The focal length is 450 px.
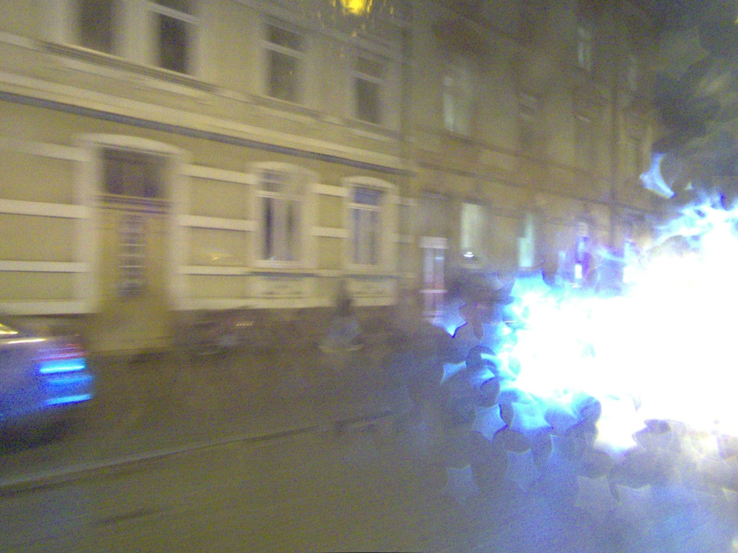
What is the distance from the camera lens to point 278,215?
1043 cm

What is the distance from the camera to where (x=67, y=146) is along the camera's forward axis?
7.88 m

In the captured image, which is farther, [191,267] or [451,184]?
[451,184]

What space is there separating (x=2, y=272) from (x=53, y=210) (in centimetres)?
122

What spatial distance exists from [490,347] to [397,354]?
198cm

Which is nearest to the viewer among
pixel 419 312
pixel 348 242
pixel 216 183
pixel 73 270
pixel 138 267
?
pixel 73 270

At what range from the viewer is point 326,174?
10.9 m

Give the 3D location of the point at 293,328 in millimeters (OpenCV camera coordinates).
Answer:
(-1704, 1139, 10284)

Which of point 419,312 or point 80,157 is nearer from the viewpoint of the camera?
point 80,157

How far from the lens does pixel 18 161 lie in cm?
755

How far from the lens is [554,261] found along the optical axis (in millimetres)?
16168

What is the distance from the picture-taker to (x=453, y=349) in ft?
27.4

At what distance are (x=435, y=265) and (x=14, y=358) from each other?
34.7 feet

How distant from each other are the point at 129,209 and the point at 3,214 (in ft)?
6.20

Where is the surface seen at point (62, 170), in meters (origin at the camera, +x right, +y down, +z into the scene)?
(-5.26, -1.74, 7.86)

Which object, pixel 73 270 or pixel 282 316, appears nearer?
pixel 73 270

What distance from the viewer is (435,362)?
27.4 ft

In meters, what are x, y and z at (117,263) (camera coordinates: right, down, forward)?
(-4.73, -0.23, 8.57)

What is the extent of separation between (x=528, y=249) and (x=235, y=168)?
420 inches

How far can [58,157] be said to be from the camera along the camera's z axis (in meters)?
7.83

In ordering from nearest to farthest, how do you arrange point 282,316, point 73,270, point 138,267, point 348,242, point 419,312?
point 73,270 → point 138,267 → point 282,316 → point 348,242 → point 419,312

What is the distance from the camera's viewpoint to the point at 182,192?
9.02m

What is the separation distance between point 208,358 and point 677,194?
2461cm
